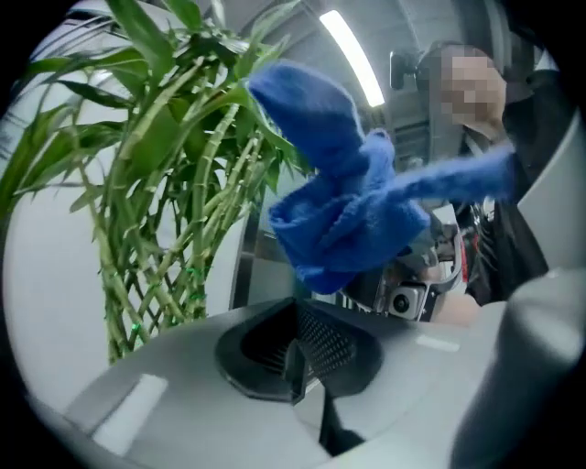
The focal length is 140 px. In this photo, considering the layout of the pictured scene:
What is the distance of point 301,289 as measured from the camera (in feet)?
3.565

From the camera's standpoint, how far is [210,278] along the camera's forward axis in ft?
1.998

